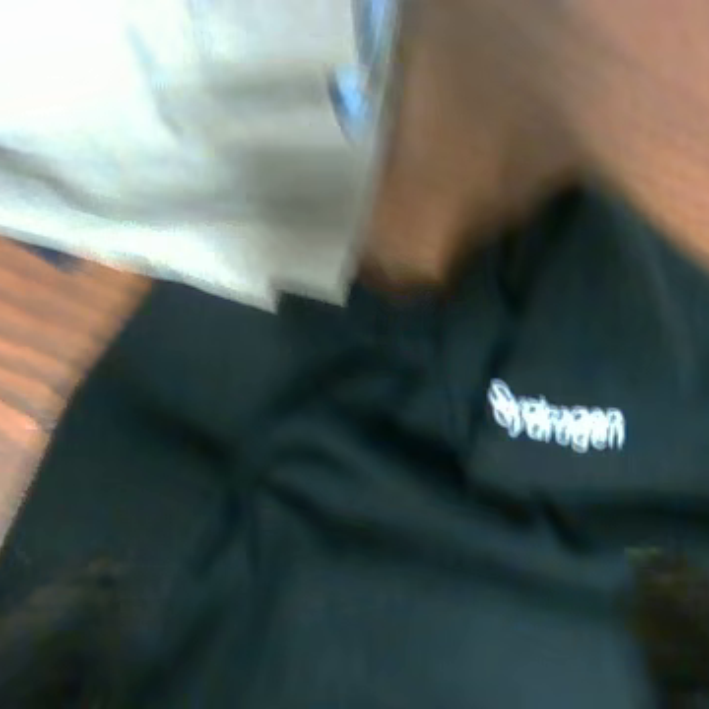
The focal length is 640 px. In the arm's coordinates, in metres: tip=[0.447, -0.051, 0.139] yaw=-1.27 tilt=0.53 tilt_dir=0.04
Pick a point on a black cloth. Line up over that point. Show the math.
Black cloth: pixel (369, 481)
Going straight down, the gripper lands at: (313, 466)
Gap right in the picture ~ 0.021 m
Gap up in the picture ~ -0.006 m
Picture right, in the arm's axes = (cos(yaw), sin(yaw)) = (cos(-1.27), sin(-1.27)) = (0.296, -0.955)
Picture up, in the arm's axes = (-sin(yaw), cos(yaw)) = (0.955, 0.296)
Move = gap right * picture right + gap up * picture up = 0.021 * (0.296, -0.955) + (-0.006) * (0.955, 0.296) = (0.000, -0.022) m
Goal = tip + move = (0.447, -0.051) + (0.000, -0.022) = (0.447, -0.073) m
Distance to move = sqrt(0.000**2 + (-0.022)**2) = 0.022 m
Already lined up (within 0.02 m)? 0.022 >= 0.02, so no
